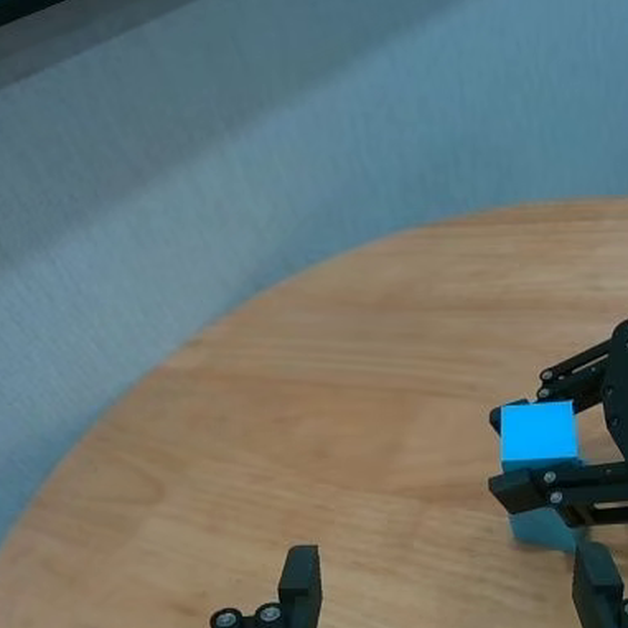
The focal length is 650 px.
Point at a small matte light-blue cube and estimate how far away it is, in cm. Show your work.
Pixel: (539, 435)
Edges: (501, 438), (575, 433)
Size in pixels = √((575 - 501)² + (438 - 433)²) = 74 px
True size ≈ 3.0 cm
Depth = focal length · true size / size in pixels = 650 · 3.0 / 74 = 26.4 cm
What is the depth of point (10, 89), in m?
0.391
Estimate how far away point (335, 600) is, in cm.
30.6
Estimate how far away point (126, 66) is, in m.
0.437
